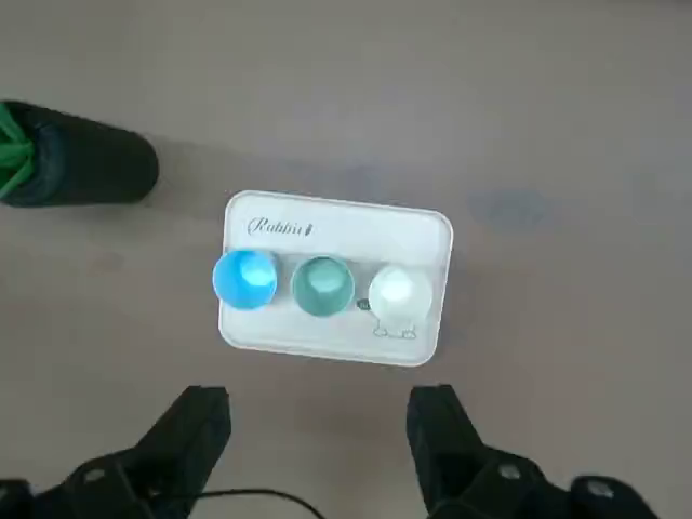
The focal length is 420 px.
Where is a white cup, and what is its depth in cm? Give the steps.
Position in the image: (400, 294)
Endpoints: (369, 295), (431, 295)
Size in pixels = 431 - 369 = 62 px
Real size: about 8.7 cm
Depth = focal length * real size / size in pixels = 420 * 8.7 / 62 = 58.9 cm
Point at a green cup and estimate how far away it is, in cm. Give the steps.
Position in the image: (322, 285)
Endpoints: (291, 286), (354, 286)
Size in pixels = 354 - 291 = 63 px
Real size: about 8.0 cm
Depth = focal length * real size / size in pixels = 420 * 8.0 / 63 = 53.3 cm
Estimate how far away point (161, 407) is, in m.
0.615
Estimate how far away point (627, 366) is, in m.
0.600
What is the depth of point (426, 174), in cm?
55.4
